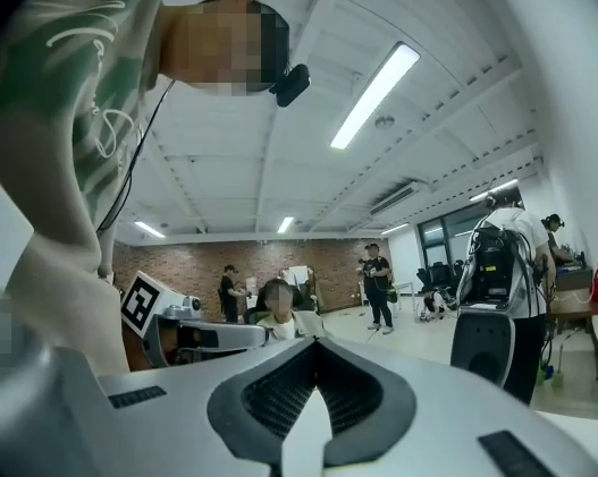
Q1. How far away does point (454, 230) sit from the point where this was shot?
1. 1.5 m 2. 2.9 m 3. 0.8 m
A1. 2

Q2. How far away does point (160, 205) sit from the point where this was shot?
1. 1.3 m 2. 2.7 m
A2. 2

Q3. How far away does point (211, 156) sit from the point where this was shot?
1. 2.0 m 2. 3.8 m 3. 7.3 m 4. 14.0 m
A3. 1

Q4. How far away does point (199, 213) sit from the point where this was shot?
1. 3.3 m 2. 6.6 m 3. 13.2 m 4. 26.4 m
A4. 1

